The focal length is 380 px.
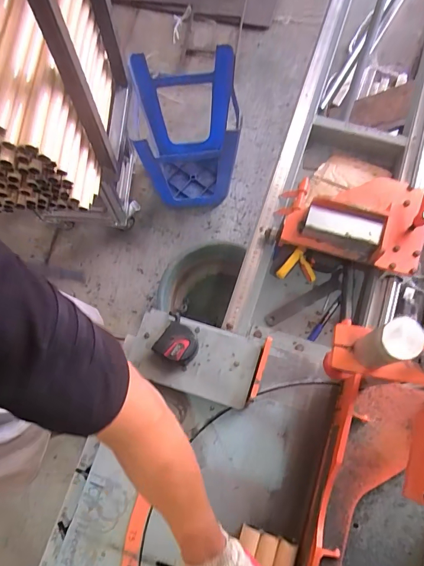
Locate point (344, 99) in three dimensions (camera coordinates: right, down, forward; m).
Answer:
(0.537, -0.738, 1.643)

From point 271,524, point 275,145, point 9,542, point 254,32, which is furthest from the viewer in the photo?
point 254,32

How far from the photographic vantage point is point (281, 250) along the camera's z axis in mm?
784

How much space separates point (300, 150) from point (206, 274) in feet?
2.007

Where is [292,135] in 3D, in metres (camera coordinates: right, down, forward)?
(0.165, -0.302, 0.829)

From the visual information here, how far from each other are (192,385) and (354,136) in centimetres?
65.1

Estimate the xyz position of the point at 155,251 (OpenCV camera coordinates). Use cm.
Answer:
(-20.4, -11.0, 138.6)

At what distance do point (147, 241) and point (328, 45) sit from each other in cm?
79.2

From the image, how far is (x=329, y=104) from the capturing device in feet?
5.573

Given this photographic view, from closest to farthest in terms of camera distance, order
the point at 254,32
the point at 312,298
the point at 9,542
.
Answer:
the point at 312,298
the point at 9,542
the point at 254,32

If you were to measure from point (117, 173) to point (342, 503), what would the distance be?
92.1 cm

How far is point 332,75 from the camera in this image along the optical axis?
1.753 meters

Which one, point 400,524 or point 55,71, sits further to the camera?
point 55,71

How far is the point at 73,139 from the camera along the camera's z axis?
957 mm

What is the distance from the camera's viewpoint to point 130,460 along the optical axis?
34.5 centimetres

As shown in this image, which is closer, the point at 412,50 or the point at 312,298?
the point at 312,298

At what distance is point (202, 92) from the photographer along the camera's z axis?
1515 mm

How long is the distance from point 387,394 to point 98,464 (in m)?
0.474

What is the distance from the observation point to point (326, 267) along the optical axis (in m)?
0.796

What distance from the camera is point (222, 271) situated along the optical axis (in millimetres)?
1333

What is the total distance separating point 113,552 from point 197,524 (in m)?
0.249

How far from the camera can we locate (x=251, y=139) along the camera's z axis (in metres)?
1.569

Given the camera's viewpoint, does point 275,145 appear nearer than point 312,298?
No
